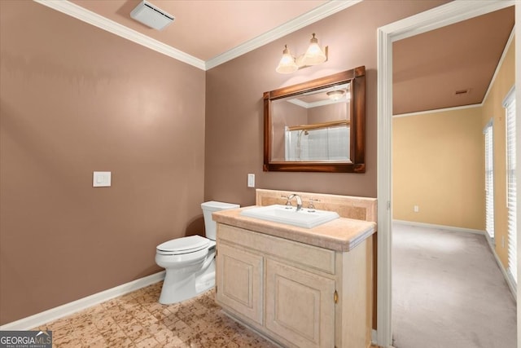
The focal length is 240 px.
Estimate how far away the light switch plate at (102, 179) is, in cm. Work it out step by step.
Opposite edges: (92, 179), (111, 179)
Real size ≈ 16.5 cm
Size in the image = 111 − 92 = 19 px
Depth = focal length × real size / size in the image = 240 × 16.5 / 19 = 208.4 cm
